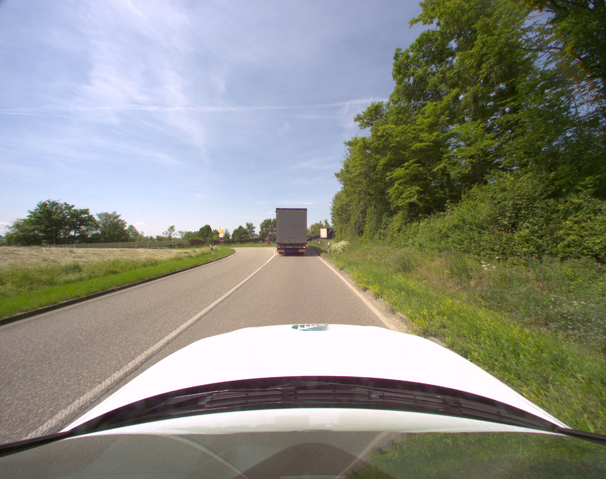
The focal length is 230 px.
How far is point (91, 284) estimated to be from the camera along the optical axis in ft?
22.5

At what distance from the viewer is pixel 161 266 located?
1095cm

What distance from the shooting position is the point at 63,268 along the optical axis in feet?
30.1

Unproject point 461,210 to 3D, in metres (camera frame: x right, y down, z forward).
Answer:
(5.70, -1.00, 8.38)

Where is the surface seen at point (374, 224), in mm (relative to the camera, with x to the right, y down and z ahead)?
(5293, -1089, 17846)

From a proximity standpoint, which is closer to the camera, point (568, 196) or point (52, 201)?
point (568, 196)

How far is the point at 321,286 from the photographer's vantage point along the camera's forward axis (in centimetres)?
714

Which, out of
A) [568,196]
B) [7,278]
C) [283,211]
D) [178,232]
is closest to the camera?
[568,196]

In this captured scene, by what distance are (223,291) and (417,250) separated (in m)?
8.01

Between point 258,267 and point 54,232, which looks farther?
point 54,232

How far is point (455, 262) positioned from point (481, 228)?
146 cm

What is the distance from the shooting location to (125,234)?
55544 millimetres

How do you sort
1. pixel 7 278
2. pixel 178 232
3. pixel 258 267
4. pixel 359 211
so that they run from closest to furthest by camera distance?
1. pixel 7 278
2. pixel 258 267
3. pixel 359 211
4. pixel 178 232

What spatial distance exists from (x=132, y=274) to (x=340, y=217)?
89.0ft

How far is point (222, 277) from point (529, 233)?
9816 millimetres

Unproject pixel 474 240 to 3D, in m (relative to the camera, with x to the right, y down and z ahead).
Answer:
(5.53, 0.08, 7.51)

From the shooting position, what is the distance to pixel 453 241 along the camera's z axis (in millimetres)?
8433

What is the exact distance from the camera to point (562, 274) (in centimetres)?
441

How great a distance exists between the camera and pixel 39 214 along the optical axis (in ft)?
146

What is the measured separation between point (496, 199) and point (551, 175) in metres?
1.30

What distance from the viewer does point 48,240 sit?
4401cm

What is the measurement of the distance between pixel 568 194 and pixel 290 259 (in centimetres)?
1369
